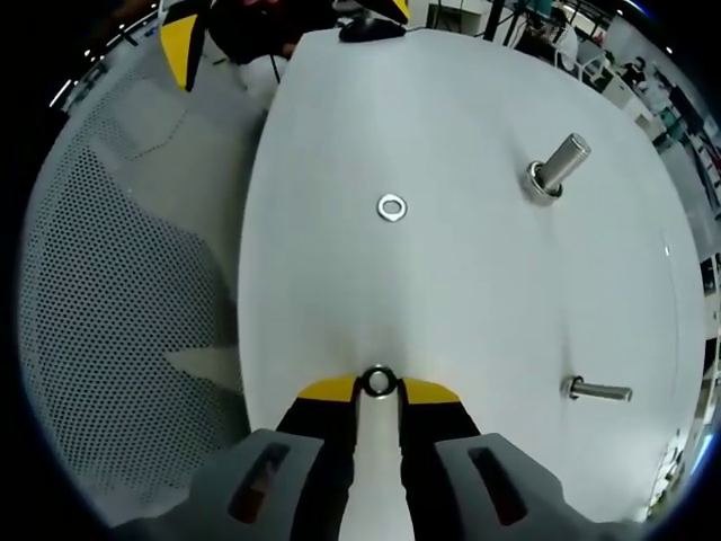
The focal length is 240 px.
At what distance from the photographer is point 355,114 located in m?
0.170

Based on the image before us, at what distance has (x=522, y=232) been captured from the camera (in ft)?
0.462

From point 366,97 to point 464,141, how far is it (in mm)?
99

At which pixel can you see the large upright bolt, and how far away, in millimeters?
[558, 165], 111 millimeters

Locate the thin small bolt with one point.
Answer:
[598,391]

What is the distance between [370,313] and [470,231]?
81 mm

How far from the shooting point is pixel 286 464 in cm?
4.5

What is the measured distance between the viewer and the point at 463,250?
5.41 inches

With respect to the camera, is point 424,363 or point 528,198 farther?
point 528,198

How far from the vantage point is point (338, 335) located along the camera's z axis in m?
0.126

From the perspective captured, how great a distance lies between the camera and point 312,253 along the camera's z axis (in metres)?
0.138

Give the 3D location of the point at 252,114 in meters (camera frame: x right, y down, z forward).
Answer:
(-0.113, -0.157, 0.174)

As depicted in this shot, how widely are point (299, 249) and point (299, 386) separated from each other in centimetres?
7.9

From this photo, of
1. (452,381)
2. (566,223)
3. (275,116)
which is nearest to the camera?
(452,381)

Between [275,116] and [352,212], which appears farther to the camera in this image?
[275,116]

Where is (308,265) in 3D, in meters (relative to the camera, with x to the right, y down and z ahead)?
(-0.036, -0.006, 0.136)

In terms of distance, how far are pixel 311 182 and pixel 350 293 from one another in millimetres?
82

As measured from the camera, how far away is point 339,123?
16.7 centimetres

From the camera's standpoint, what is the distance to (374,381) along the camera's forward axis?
0.390 ft
